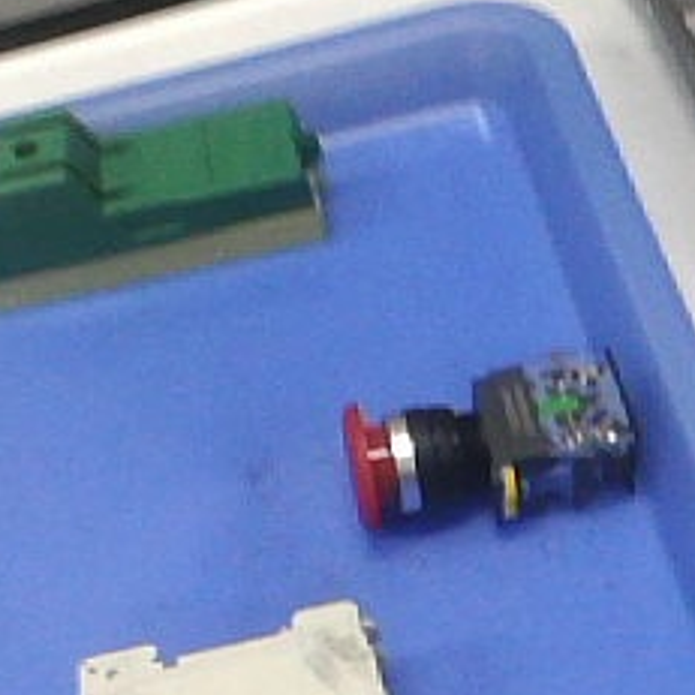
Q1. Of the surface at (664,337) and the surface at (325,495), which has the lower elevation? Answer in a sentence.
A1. Of the surface at (664,337) and the surface at (325,495), the surface at (325,495) is lower.

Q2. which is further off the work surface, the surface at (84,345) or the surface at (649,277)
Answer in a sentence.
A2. The one that's higher is the surface at (649,277).

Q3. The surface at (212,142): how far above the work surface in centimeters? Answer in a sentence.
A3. Relative to the work surface, the height of the surface at (212,142) is 3.3 cm.

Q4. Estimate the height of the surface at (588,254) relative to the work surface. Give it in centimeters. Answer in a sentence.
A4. The surface at (588,254) is 1.9 cm above the work surface.

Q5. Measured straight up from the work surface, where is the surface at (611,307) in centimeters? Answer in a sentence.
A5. The surface at (611,307) is 1.9 cm above the work surface.

